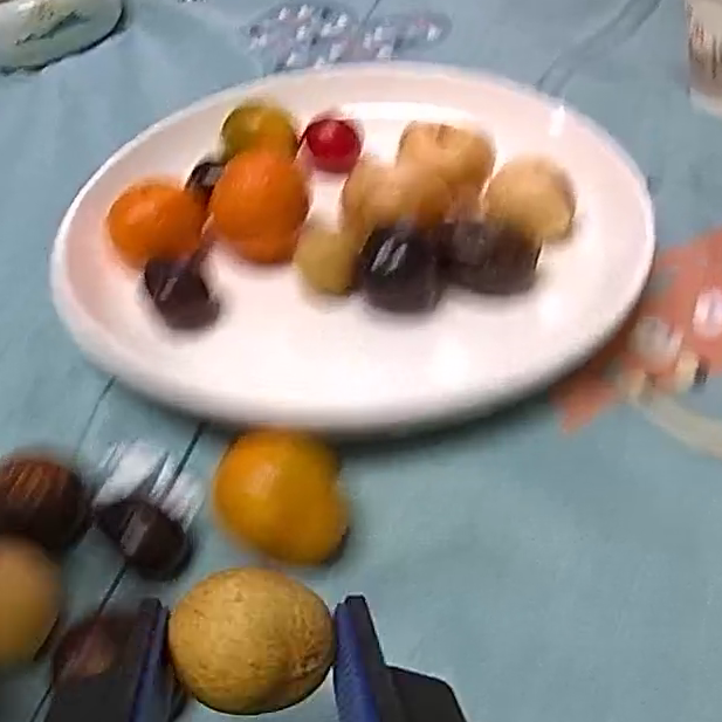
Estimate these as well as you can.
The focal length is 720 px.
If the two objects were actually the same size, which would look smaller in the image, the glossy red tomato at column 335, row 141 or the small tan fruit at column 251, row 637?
The glossy red tomato

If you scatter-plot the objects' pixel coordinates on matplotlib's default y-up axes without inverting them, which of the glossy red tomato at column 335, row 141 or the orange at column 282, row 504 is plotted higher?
The orange

